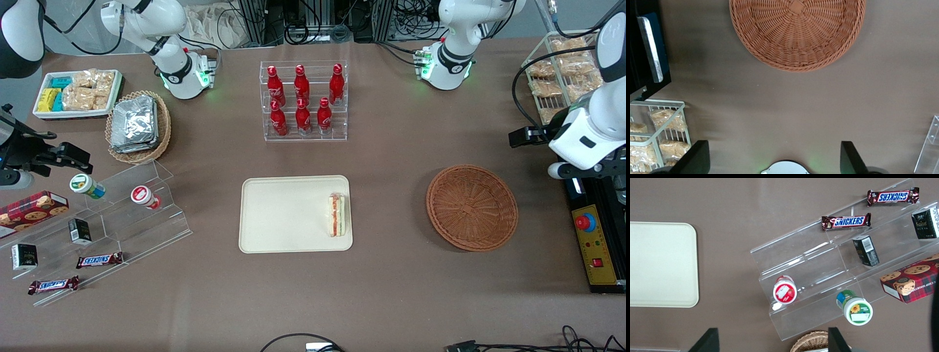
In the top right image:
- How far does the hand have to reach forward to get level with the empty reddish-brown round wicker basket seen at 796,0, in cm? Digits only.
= 38.1
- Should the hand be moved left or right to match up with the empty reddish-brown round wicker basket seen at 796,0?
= right
